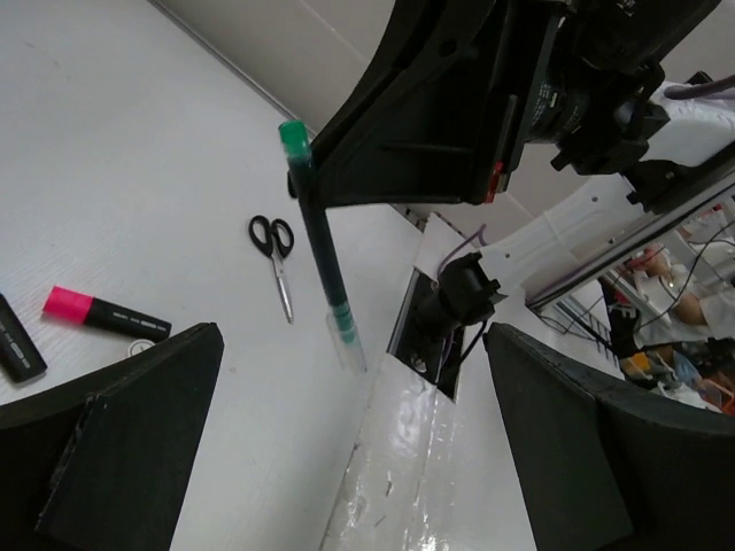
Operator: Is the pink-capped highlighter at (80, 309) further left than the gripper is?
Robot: yes
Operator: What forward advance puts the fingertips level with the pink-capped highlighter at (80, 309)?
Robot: Roughly 147 mm.
